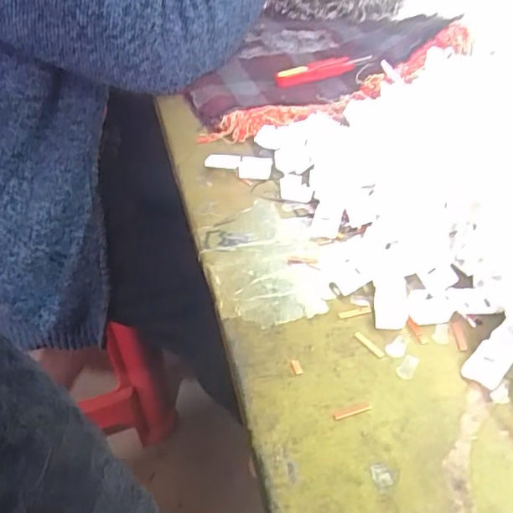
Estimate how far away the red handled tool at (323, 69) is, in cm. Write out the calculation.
Edges: (275, 81), (371, 58)
Actual size across the view ≈ 10.7 cm
Apparent size = sqrt((371 - 275)^2 + (81 - 58)^2) = 99 px
Focal length ≈ 540 px
Depth = focal length * actual size / apparent size = 540 * 10.7 / 99 = 58.4 cm
